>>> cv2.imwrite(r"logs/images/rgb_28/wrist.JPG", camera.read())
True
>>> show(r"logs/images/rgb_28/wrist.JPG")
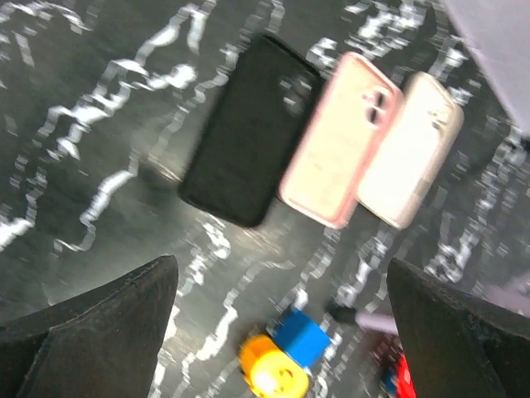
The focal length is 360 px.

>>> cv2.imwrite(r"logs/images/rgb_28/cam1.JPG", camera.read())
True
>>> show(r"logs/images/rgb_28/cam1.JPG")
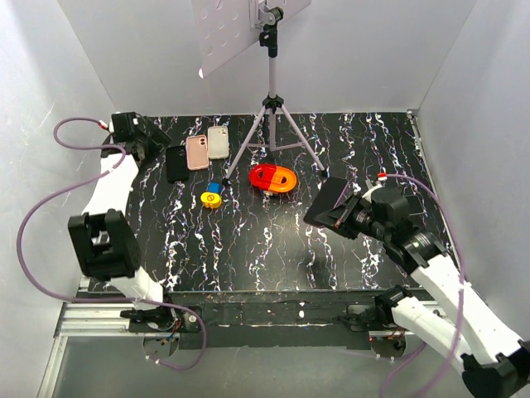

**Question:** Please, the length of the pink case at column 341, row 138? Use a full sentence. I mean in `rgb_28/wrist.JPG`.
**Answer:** From one end to the other, the pink case at column 341, row 138 is roughly 6.0 inches.

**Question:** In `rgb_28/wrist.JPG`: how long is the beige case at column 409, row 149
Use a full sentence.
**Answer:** Along its longest axis, the beige case at column 409, row 149 measures 6.3 inches.

